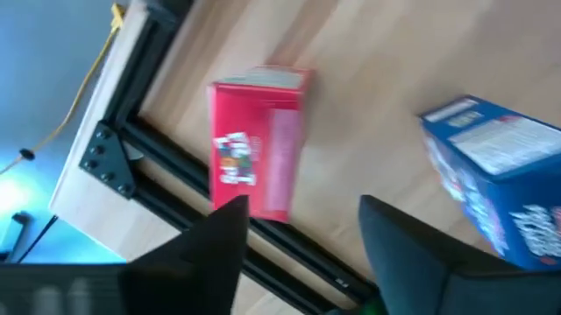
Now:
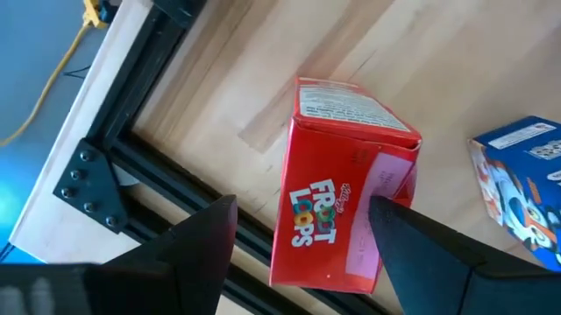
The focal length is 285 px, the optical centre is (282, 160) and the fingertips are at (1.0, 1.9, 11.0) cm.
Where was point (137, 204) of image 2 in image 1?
[143, 176]
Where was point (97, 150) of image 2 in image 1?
[111, 130]
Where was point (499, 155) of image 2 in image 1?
[430, 127]
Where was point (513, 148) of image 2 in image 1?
[443, 121]
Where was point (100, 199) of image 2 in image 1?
[114, 171]
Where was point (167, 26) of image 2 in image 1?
[159, 32]
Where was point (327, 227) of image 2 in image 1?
[247, 171]
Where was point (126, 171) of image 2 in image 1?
[134, 146]
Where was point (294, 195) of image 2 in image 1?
[218, 141]
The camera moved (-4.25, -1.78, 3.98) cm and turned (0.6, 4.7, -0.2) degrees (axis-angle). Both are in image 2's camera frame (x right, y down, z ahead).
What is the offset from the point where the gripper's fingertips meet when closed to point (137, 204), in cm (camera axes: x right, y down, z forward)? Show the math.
Same point in image 1: (143, 176)
Lens distortion: small
With the camera's turn undone = (143, 176) rotated by (-0.6, -4.7, 0.2) degrees = (113, 179)
Shift in y = 179 - 204 = -25 px
Pixels from centre = 179 - 160 = 19 px
Depth = (focal length * move down - pixels from centre * move ahead) / shift = (285 * (-1.78) - 19 * 3.98) / (-25) = (-507.3 - 75.62) / (-25) = -582.92 / (-25) = 23.3 cm
Right of the camera: about -12.0 cm
Down from the camera: about 3.7 cm
From the fingertips = (right, down, depth) - fingertips = (-12.0, 3.7, 23.3) - (1.0, 1.9, 11.0) = (-13.0, 1.8, 12.3) cm
Between the fingers? no
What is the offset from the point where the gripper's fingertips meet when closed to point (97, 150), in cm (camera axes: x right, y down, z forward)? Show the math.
Same point in image 1: (111, 130)
Lens distortion: small
With the camera's turn undone = (111, 130) rotated by (-0.6, -4.7, 0.2) degrees = (78, 131)
Shift in x = 78 - 97 = -19 px
Pixels from centre = 78 - 282 = -204 px
Depth = (focal length * move right - pixels from centre * move ahead) / shift = (285 * (-4.25) - (-204) * 3.98) / (-19) = (-1211.25 - (-811.92)) / (-19) = -399.33 / (-19) = 21.0 cm
Right of the camera = (x - centre x) * depth / focal length = (97 - 282) * 21.0 / 285 = -13.6 cm
Down from the camera = (y - centre y) * depth / focal length = (150 - 160) * 21.0 / 285 = -0.7 cm
From the fingertips = (right, down, depth) - fingertips = (-13.6, -0.7, 21.0) - (1.0, 1.9, 11.0) = (-14.6, -2.6, 10.0) cm
Between the fingers? no
